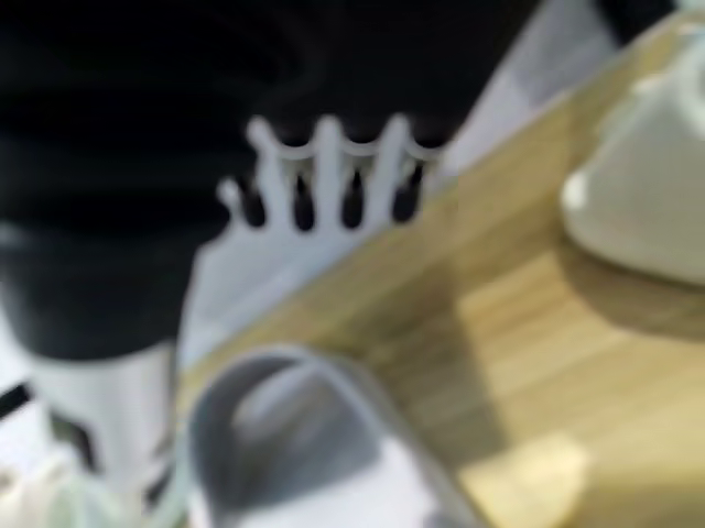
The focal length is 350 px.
**Question:** Find the distance between the point at column 589, row 394 and the point at column 312, row 63. (Unit: mm) A rough figure will do. Reply in plain English.
**Answer:** It comes to 178mm.

**Question:** how far is it the point at column 129, row 323 to the point at column 652, row 461
(Unit: mm) A rough figure will do. Reply in plain English.
**Answer:** Roughly 197mm in a straight line.

**Question:** i need the depth for the point at column 649, row 424
(Unit: mm) A rough figure will do. Reply in plain English.
**Answer:** The point at column 649, row 424 sits about 144mm away.

**Question:** Tell me which of the point at column 652, row 461 and the point at column 129, row 323 sits nearer to the lens. Reply in plain English.
**Answer:** the point at column 129, row 323

**Question:** Compute the depth of the point at column 696, row 271 in camera coordinates. (Unit: mm) A rough figure will do. Reply in plain English.
**Answer:** Roughly 134mm from the viewpoint.

**Question:** The point at column 589, row 394 is how far from the camera? (Unit: mm) A rough figure will do. Reply in plain English.
**Answer:** Looks like 160mm.

